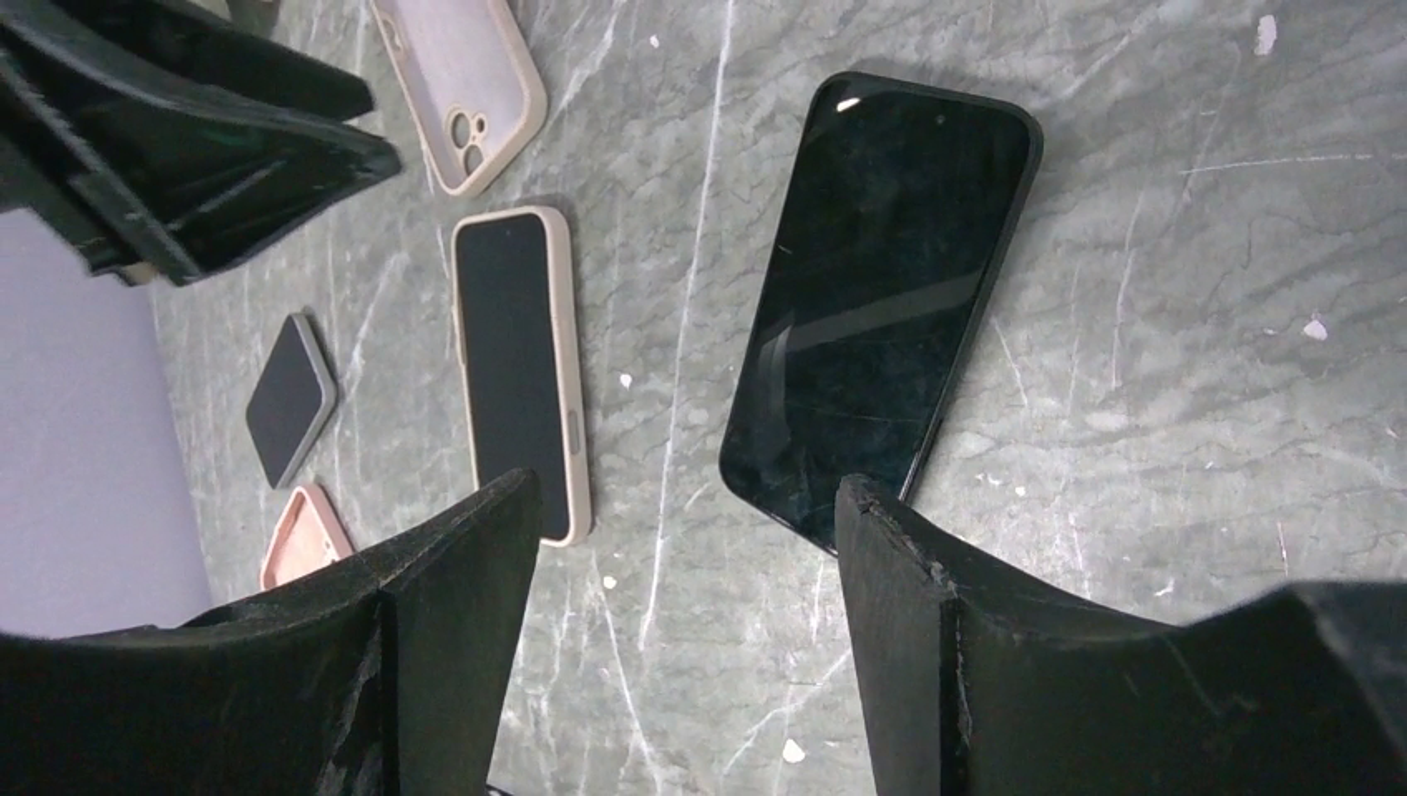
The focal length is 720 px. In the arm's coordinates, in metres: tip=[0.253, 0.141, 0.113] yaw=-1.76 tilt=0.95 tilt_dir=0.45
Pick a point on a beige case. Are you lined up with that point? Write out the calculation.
Beige case: pixel (518, 373)
Going straight down, the gripper lands at: (895, 418)
Gap right in the picture ≈ -0.179 m
Gap up in the picture ≈ -0.002 m
Picture right, in the arm's axes = (cos(yaw), sin(yaw)) = (cos(-1.76), sin(-1.76)) = (-0.188, -0.982)
Picture up, in the arm's axes = (-sin(yaw), cos(yaw)) = (0.982, -0.188)
Move = gap right × picture right + gap up × picture up = -0.179 × (-0.188, -0.982) + (-0.002) × (0.982, -0.188) = (0.032, 0.176) m
Goal = tip + move = (0.253, 0.141) + (0.032, 0.176) = (0.285, 0.317) m
Length of the move = √(0.032² + 0.176²) = 0.179 m
Lined up (within 0.02 m)? 0.179 ≥ 0.02, so no
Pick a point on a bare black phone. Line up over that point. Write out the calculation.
Bare black phone: pixel (886, 299)
Going straight down, the gripper lands at: (895, 418)
Gap right in the picture ≈ -0.004 m
Gap up in the picture ≈ 0.036 m
Picture right, in the arm's axes = (cos(yaw), sin(yaw)) = (cos(-1.76), sin(-1.76)) = (-0.188, -0.982)
Picture up, in the arm's axes = (-sin(yaw), cos(yaw)) = (0.982, -0.188)
Move = gap right × picture right + gap up × picture up = -0.004 × (-0.188, -0.982) + 0.036 × (0.982, -0.188) = (0.036, -0.003) m
Goal = tip + move = (0.253, 0.141) + (0.036, -0.003) = (0.289, 0.138) m
Length of the move = √(0.036² + (-0.003)²) = 0.036 m
Lined up before the move (within 0.02 m)? 0.036 ≥ 0.02, so no
